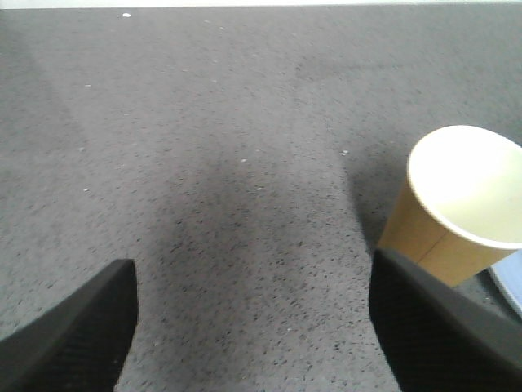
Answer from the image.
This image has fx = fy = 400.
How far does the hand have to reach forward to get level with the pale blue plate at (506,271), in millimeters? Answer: 174 mm along the approach axis.
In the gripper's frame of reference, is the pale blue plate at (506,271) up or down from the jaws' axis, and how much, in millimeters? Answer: It's 120 mm down in the gripper's frame.
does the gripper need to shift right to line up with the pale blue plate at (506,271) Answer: Yes
